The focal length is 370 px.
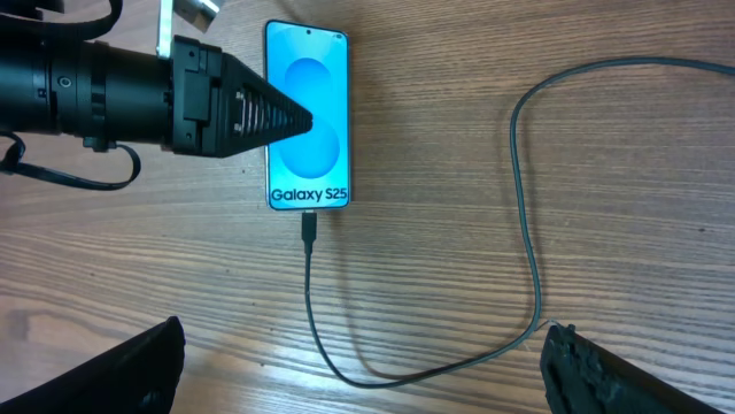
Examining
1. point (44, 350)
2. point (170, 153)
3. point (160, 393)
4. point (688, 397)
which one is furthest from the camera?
point (44, 350)

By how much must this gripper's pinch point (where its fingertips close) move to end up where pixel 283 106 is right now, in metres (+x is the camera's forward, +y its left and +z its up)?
(0.175, 0.058, 0.107)

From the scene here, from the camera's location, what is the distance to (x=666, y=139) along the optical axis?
0.799 feet

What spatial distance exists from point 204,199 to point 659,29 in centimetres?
39.5

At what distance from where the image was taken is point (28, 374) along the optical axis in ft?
1.65

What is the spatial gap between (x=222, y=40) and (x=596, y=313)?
395 mm

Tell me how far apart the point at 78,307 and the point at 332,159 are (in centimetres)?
39.5

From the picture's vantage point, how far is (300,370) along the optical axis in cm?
35.4

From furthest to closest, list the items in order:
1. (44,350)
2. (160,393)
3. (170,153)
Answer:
1. (44,350)
2. (170,153)
3. (160,393)

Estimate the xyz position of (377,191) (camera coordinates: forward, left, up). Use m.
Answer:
(0.314, -0.011, 0.012)

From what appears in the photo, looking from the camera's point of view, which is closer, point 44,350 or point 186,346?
point 186,346

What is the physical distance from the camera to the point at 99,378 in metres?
0.07

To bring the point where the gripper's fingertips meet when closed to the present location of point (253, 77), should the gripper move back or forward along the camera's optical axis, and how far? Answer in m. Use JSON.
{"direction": "forward", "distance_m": 0.154}

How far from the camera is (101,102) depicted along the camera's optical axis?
0.21m

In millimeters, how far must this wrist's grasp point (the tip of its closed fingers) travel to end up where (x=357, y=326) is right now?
246

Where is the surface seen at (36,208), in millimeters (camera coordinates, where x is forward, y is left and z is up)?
(470, 417, -3)

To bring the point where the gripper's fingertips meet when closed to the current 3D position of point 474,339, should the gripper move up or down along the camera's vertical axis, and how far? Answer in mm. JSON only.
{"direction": "down", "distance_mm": 72}

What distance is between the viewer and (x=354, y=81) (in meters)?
0.31

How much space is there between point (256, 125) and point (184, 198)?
0.18m

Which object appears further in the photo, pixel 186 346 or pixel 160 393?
pixel 186 346

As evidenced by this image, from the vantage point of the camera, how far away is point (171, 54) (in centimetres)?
21.8

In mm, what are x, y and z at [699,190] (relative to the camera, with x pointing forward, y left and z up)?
(240, -219, 10)

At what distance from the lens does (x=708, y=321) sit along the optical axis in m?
0.24

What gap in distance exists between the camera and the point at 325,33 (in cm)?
30.0

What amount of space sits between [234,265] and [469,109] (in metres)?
0.26

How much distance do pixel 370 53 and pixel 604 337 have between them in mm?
280

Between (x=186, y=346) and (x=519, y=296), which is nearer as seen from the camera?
(x=519, y=296)
